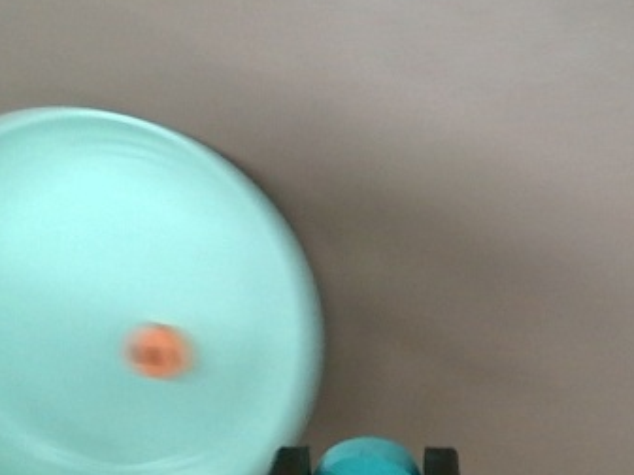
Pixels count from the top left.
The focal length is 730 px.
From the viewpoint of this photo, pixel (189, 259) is 13.6 inches away.
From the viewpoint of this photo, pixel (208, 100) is 13.2 inches away.
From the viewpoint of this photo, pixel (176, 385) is 14.1 inches away.
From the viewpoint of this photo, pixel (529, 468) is 13.7 inches away.
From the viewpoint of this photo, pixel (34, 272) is 14.2 inches away.
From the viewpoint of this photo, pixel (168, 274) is 13.8 inches away.
